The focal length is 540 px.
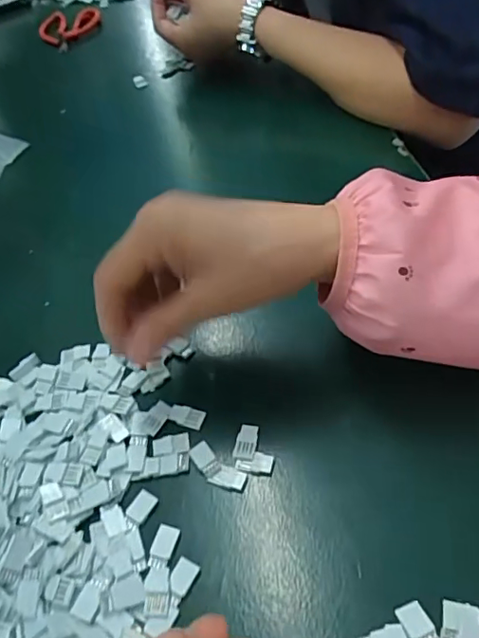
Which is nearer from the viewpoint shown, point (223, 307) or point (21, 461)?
point (223, 307)

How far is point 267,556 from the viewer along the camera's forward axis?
26.7cm

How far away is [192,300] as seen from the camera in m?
0.264

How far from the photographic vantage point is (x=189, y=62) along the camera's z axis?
0.608 metres

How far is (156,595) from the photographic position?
0.258m

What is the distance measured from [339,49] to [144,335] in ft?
1.160

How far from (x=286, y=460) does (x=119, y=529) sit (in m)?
0.096

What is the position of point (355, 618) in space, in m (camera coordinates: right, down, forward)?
(0.052, 0.135, 0.242)

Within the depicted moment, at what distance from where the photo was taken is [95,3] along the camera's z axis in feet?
2.589

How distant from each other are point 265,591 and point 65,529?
4.21 inches

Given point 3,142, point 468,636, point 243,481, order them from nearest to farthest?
point 468,636, point 243,481, point 3,142

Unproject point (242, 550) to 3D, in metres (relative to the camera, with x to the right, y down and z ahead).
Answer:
(0.001, 0.116, 0.270)

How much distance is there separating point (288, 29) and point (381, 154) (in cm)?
15.0

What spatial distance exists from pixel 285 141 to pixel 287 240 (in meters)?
0.313

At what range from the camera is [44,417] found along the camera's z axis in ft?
1.094

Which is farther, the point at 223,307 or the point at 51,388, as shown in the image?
the point at 51,388

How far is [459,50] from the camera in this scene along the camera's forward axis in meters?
0.416

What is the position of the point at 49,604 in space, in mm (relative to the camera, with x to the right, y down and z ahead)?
(-89, 135, 255)

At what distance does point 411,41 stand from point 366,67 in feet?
0.137

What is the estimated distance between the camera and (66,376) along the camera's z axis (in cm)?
35.1

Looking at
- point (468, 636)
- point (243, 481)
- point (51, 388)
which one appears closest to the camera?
point (468, 636)

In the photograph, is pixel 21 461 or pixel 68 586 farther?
pixel 21 461

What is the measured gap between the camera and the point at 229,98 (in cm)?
56.1
